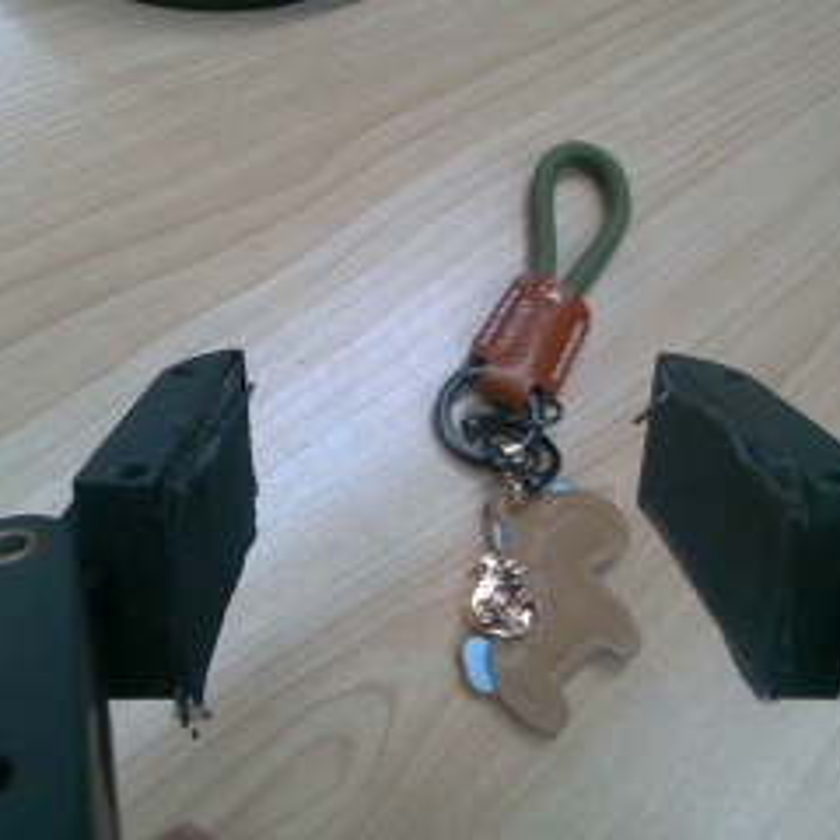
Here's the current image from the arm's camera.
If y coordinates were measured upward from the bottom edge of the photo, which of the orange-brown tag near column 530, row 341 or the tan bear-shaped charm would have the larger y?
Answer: the orange-brown tag
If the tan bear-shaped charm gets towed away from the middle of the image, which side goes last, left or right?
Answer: left
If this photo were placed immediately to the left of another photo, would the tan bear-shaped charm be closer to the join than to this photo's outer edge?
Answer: yes
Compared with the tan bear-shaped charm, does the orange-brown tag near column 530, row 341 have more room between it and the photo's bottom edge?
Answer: yes
